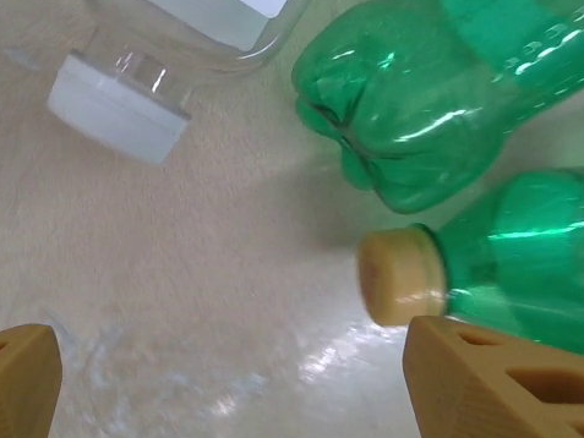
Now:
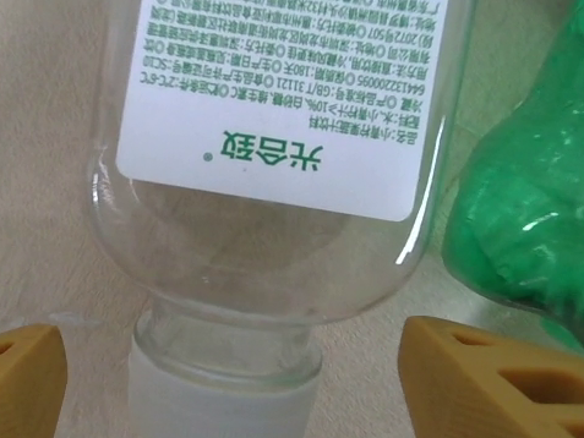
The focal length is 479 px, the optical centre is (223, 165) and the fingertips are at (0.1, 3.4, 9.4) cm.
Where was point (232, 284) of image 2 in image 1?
[153, 18]
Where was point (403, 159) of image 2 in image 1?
out of view
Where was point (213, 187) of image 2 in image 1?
out of view
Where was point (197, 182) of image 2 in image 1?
out of view
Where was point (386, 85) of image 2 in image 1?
out of view
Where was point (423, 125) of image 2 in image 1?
out of view
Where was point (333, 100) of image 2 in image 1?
out of view
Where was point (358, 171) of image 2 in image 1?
out of view
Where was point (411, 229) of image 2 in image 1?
[274, 27]
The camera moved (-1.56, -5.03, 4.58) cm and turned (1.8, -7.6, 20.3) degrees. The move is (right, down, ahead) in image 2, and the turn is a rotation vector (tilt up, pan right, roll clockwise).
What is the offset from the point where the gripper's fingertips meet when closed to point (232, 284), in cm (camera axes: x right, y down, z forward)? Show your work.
Same point in image 1: (153, 18)
Lens distortion: small
With the camera's turn undone = (153, 18) rotated by (-1.8, 7.6, -20.3) degrees = (173, 58)
Shift in y = 58 - 284 = -226 px
Pixels from centre = 58 - 165 = -107 px
Depth = (focal length * move down - pixels from centre * move ahead) / shift = (479 * (-5.03) - (-107) * 4.58) / (-226) = (-2409.37 - (-490.06)) / (-226) = -1919.31 / (-226) = 8.5 cm
Right of the camera = (x - centre x) * depth / focal length = (232 - 223) * 8.5 / 479 = 0.2 cm
Down from the camera = (y - centre y) * depth / focal length = (284 - 165) * 8.5 / 479 = 2.1 cm
From the fingertips = (right, down, depth) - fingertips = (0.2, 2.1, 8.5) - (0.1, 3.4, 9.4) = (0.1, -1.3, -0.9) cm
If I closed now, would that point be between the fingertips? maybe
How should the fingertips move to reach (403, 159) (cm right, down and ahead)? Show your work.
Same point in image 1: out of view, so can't triangulate
Depth ≈ 8.2 cm
Right of the camera = (x - centre x) * depth / focal length = (403 - 223) * 8.2 / 479 = 3.1 cm
Down from the camera = (y - centre y) * depth / focal length = (159 - 165) * 8.2 / 479 = -0.1 cm
From the fingertips = (right, down, depth) - fingertips = (3.1, -0.1, 8.2) - (0.1, 3.4, 9.4) = (3.0, -3.5, -1.2) cm
If I closed now, would that point be between the fingertips? no
